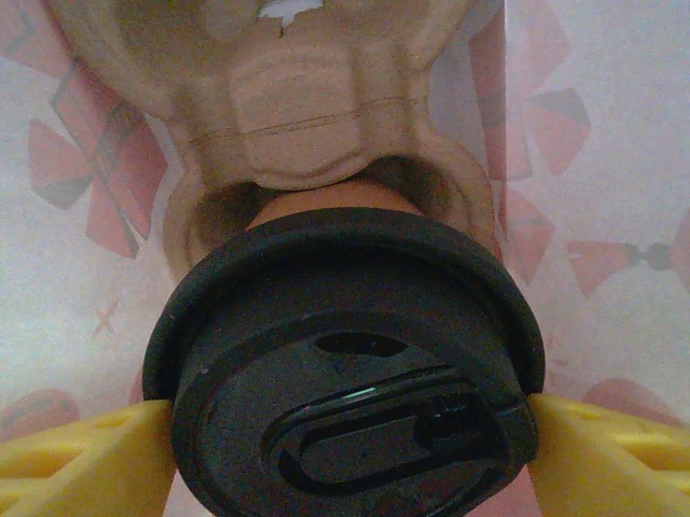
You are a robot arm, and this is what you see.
Input: How much left-right adjustment before the fingers are lined up with the tray at pixel (302,119)? [centimetres]
Output: 1.2 centimetres left
Input: left/right + up/down from the gripper axis to the coffee at pixel (345,355)
[centimetres]
Output: 0.1 centimetres left, 2.6 centimetres up
Input: How much higher or lower than the tool line is the tray at pixel (302,119), as seen by the wrist camera? [centimetres]
Output: 5.9 centimetres up
Input: remaining end effector advance to the tray at pixel (302,119)? [centimetres]
Output: About 4.0 centimetres
